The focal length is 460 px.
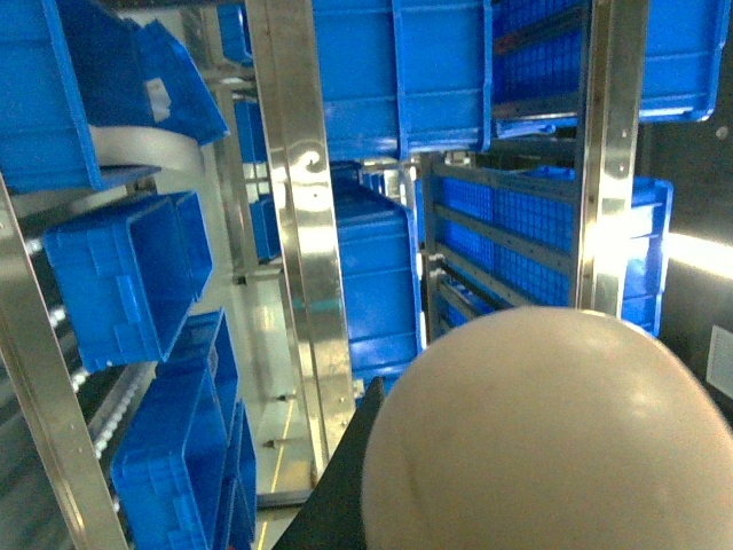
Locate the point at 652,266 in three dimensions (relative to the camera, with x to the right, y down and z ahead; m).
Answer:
(0.626, -0.038, 1.041)

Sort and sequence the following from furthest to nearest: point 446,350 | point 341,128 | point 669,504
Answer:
1. point 341,128
2. point 446,350
3. point 669,504

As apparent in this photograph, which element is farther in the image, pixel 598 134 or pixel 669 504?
pixel 598 134

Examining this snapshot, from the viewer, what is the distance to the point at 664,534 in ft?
0.202

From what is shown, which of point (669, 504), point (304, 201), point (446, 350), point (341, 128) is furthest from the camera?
point (341, 128)

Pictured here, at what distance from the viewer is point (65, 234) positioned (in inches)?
34.55

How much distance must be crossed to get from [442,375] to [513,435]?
1.7 cm

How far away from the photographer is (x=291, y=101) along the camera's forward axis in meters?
0.714

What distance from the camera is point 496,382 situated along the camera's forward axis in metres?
0.076

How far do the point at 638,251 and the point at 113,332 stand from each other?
3.784ft

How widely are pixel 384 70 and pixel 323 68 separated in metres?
0.111

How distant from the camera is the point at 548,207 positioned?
1067 mm

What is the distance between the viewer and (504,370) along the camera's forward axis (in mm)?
77

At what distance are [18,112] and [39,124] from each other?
3.5 centimetres

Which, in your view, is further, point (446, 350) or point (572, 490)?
point (446, 350)

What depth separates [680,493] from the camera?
0.063 metres

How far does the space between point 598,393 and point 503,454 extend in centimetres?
1.8

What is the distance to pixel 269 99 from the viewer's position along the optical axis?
0.674 metres

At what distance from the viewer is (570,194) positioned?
38.28 inches

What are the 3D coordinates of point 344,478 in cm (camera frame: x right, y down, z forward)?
(-0.6, 3.5, 8.2)

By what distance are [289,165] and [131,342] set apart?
21.28 inches

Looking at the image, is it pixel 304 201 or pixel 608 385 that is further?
pixel 304 201

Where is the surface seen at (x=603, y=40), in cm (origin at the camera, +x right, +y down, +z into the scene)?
(37.0, -39.9, 74.9)
